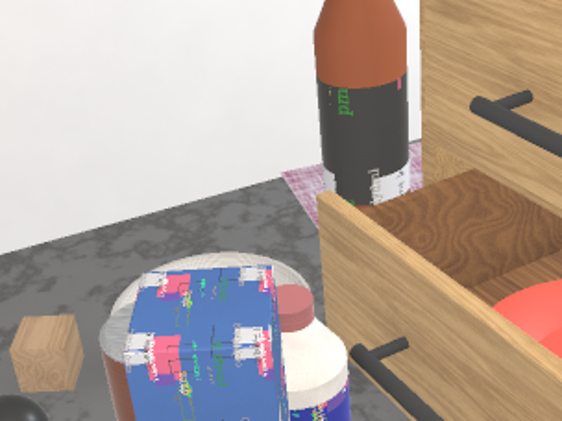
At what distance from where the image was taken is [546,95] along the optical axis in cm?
57.8

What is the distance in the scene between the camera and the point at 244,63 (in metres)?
1.048

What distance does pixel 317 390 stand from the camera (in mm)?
572

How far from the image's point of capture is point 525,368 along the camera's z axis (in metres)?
0.517

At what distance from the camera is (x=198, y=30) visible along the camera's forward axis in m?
1.011

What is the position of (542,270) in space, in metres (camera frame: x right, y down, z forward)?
(0.206, 0.048, 0.790)

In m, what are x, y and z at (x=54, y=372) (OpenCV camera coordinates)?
(-0.168, 0.120, 0.727)

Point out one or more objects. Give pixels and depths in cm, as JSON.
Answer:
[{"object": "cube", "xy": [47, 353], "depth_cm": 71.9}, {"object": "bottle", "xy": [361, 65], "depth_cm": 79.2}]

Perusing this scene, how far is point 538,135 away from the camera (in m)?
0.540

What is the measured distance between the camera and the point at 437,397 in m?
0.614

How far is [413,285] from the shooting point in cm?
59.6
